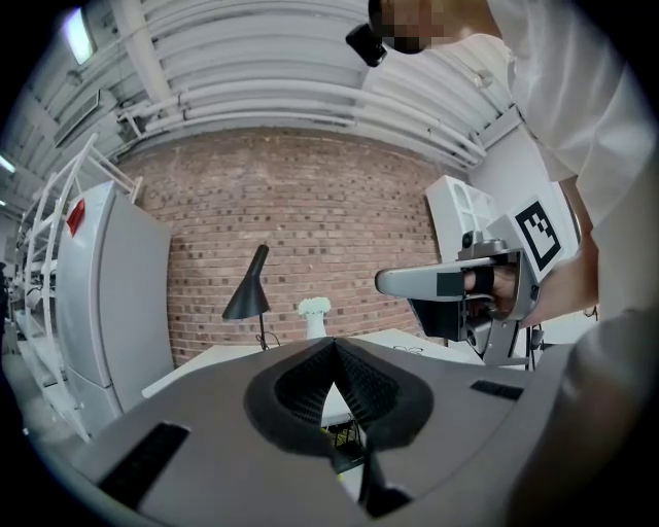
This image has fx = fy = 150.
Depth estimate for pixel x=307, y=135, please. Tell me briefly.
Roughly 1200 mm.
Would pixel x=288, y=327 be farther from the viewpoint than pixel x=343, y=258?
No
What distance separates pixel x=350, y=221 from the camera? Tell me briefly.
Around 1130 mm.
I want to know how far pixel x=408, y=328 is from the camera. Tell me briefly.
Approximately 1097 mm.
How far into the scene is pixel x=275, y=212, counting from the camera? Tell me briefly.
About 1011 mm.
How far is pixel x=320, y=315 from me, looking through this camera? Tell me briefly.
616 mm.
